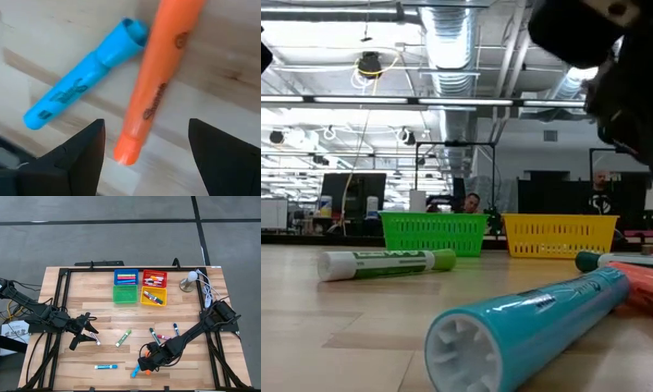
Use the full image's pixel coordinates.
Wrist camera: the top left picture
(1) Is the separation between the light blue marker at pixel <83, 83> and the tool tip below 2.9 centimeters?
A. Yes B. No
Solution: B
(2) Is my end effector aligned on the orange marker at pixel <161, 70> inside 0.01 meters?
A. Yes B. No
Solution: B
